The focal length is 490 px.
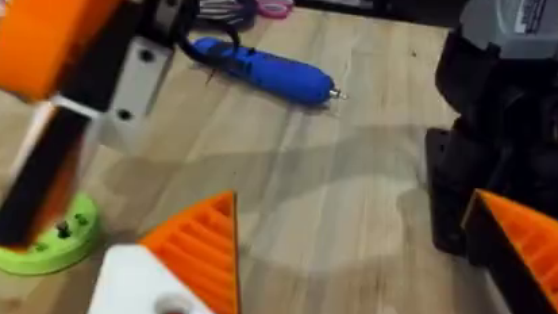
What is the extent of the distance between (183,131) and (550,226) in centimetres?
41.8

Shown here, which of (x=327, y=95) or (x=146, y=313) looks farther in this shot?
(x=327, y=95)

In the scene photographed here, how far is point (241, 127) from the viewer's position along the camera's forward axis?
560 mm

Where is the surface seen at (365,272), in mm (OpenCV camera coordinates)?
(69, 93, 395)

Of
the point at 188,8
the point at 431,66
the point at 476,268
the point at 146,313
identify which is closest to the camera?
the point at 146,313

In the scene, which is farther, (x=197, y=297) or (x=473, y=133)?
(x=473, y=133)

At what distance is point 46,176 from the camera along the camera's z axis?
18.9cm

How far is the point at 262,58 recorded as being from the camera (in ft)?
2.04

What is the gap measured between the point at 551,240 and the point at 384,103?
48.5 cm

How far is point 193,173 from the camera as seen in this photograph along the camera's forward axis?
0.48 metres

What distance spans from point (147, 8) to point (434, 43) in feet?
2.31

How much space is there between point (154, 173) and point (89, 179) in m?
0.06

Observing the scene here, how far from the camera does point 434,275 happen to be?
0.40 meters

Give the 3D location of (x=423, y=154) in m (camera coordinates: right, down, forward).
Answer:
(0.156, -0.001, 0.552)

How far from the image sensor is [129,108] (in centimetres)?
25.1

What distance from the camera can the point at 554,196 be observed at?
1.307 ft

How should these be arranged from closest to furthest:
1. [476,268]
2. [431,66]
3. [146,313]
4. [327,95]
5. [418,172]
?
[146,313] < [476,268] < [418,172] < [327,95] < [431,66]

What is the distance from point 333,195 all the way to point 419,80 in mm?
316

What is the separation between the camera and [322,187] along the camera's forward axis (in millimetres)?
484

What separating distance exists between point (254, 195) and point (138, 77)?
23.6 centimetres

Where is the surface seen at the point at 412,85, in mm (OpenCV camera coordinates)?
(182, -96, 700)

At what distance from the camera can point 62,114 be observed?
18.8cm
